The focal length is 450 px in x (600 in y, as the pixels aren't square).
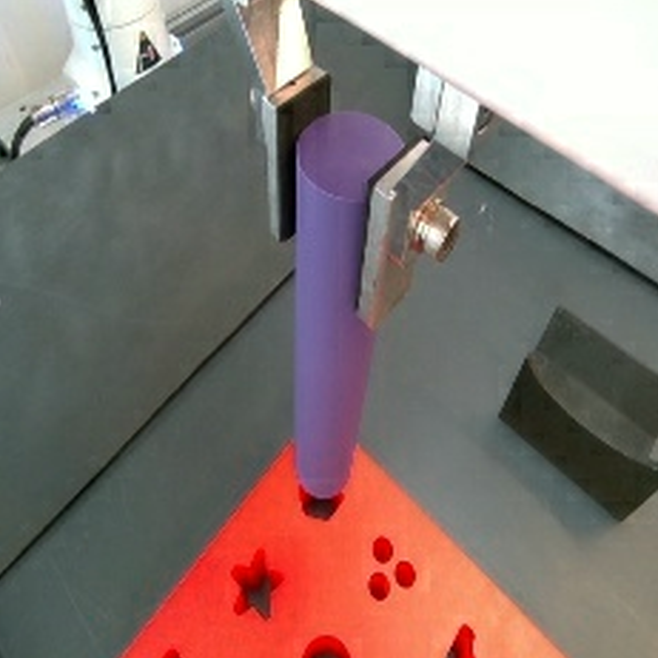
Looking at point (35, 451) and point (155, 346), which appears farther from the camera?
point (155, 346)

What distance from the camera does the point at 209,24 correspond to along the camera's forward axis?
33.65 inches

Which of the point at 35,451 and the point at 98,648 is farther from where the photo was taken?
the point at 35,451

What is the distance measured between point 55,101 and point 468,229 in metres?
0.588

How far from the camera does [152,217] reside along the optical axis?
43.0 cm

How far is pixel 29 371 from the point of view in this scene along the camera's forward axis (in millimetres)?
371

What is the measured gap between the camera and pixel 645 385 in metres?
0.425

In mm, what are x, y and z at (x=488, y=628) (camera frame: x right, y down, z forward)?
(109, 154, 305)

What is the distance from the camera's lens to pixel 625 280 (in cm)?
52.7

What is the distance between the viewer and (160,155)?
435 millimetres

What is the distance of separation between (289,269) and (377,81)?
0.247 meters

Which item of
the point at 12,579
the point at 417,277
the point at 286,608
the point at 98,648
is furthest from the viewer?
the point at 417,277

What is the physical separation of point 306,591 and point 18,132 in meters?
0.617

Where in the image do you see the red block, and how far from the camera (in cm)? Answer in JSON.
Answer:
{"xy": [425, 628], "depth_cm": 30.4}

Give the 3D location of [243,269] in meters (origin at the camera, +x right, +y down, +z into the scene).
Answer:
(-0.094, -0.049, 0.485)

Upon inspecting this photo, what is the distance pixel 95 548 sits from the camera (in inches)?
14.67

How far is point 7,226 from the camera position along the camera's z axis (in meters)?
0.362

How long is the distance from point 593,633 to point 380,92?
503mm
